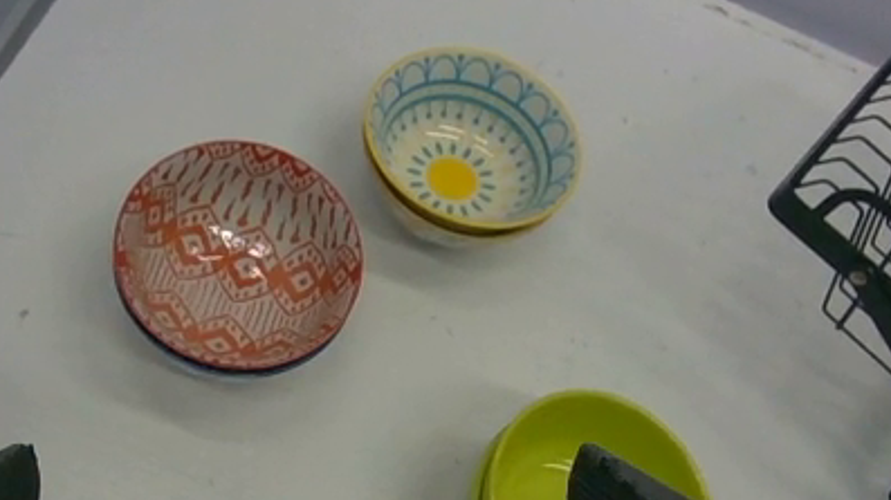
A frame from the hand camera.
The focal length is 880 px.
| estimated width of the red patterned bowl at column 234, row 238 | 11.7 cm |
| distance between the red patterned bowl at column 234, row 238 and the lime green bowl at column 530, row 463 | 19.3 cm |
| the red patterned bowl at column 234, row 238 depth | 46.4 cm |
